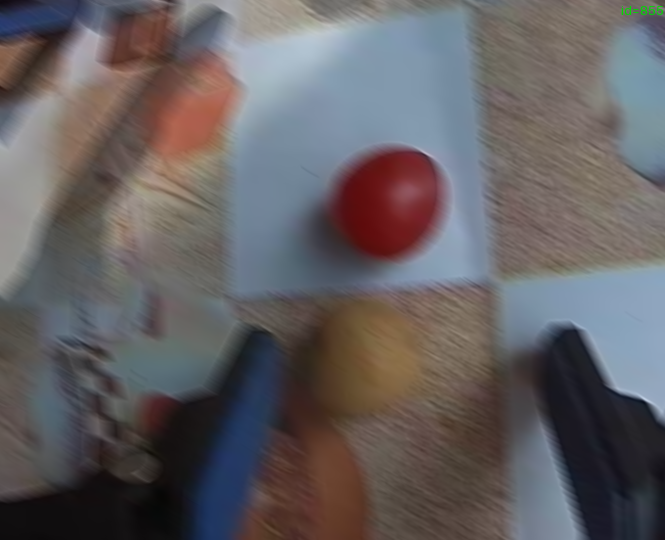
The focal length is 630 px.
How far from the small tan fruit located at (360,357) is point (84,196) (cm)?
They're about 9.9 cm apart.
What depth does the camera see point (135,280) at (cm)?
Around 16.1 cm.
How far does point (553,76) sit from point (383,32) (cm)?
I'd say 4.3 cm.
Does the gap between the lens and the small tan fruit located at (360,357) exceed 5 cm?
Yes
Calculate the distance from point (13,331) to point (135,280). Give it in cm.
approx 5.1 cm
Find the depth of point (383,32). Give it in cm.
Roughly 14.5 cm.
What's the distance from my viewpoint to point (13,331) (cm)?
I'd say 17.5 cm.
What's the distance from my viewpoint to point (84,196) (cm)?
Roughly 17.0 cm from the viewpoint.
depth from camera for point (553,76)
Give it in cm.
Maybe 13.0 cm.
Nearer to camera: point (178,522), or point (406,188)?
Closer: point (178,522)
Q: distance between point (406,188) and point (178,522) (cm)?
About 7.5 cm.
